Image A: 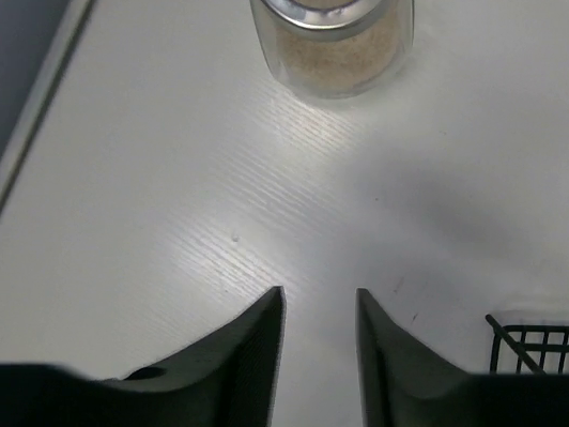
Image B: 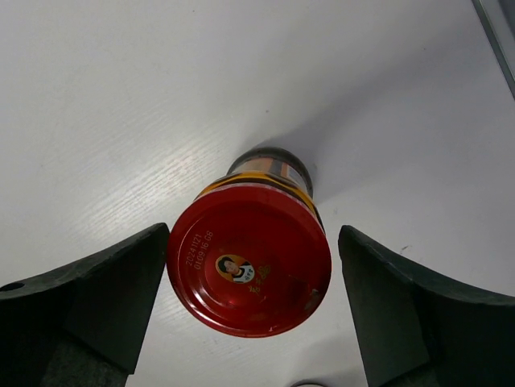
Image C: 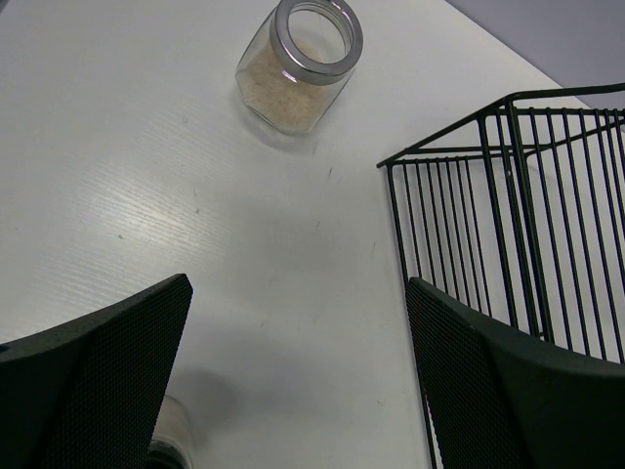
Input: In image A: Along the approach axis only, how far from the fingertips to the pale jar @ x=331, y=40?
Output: 111 mm.
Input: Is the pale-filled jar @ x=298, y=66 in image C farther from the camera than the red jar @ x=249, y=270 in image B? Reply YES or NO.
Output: YES.
